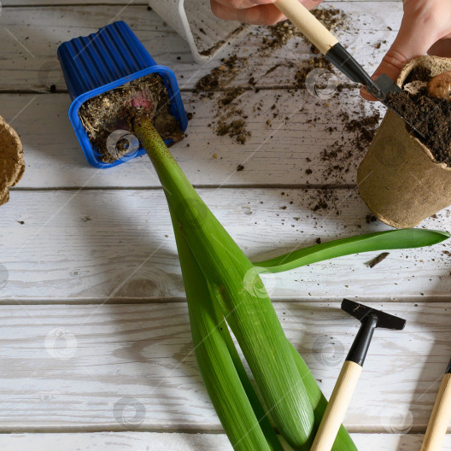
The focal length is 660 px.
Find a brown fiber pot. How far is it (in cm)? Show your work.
Pixel: (411, 165)
Endpoints: (401, 226), (430, 55)
Apparent size = sqrt((430 - 401)**2 + (226 - 55)**2) = 173 px
Real size ~ 10.9 cm
Distance = focal length * real size / apparent size = 660 * 10.9 / 173 = 41.6 cm
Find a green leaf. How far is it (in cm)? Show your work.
Pixel: (353, 247)
Endpoints: (254, 264), (448, 233)
Apparent size = sqrt((448 - 254)**2 + (264 - 233)**2) = 196 px
Real size ~ 13.3 cm
Distance = focal length * real size / apparent size = 660 * 13.3 / 196 = 44.8 cm
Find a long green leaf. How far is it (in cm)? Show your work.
Pixel: (235, 297)
Endpoints: (145, 120), (309, 441)
Apparent size = sqrt((309 - 145)**2 + (441 - 120)**2) = 360 px
Real size ~ 22.2 cm
Distance = focal length * real size / apparent size = 660 * 22.2 / 360 = 40.7 cm
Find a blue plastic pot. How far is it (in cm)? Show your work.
Pixel: (111, 73)
Endpoints: (96, 32), (138, 155)
Apparent size = sqrt((138 - 96)**2 + (155 - 32)**2) = 130 px
Real size ~ 9.0 cm
Distance = focal length * real size / apparent size = 660 * 9.0 / 130 = 45.7 cm
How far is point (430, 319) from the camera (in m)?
0.46
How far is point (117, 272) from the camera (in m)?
0.47
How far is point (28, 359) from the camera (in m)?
0.45
